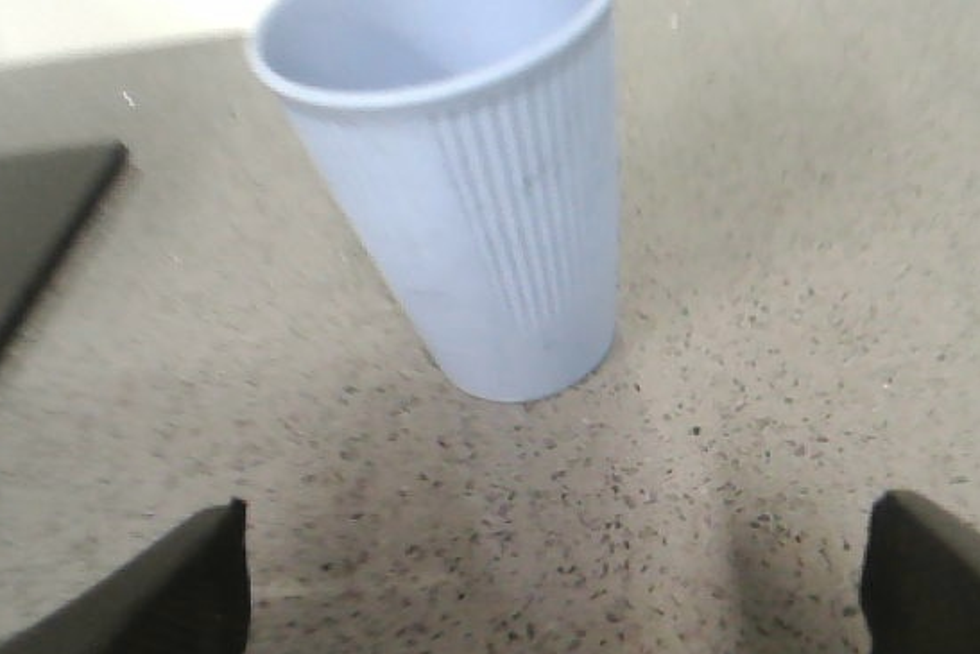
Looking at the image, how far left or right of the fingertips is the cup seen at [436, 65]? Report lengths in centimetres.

3.2 to the left

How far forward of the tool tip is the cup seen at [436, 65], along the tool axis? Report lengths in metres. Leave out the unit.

0.145

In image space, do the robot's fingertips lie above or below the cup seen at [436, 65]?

below

